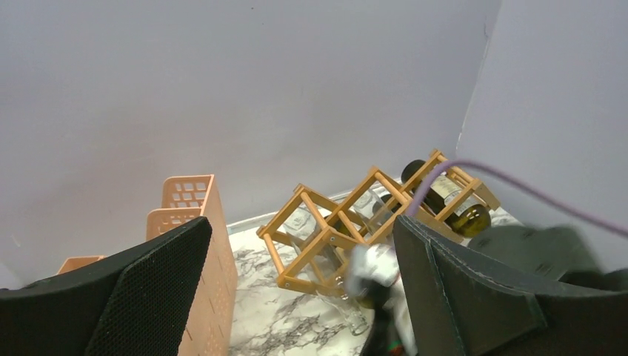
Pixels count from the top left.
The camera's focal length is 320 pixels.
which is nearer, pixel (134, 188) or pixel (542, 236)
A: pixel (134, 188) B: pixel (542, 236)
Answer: B
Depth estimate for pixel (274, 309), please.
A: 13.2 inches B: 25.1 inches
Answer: B
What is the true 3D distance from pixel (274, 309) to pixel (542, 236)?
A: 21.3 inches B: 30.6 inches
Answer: A
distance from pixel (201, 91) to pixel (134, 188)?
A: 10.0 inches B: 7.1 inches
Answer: A
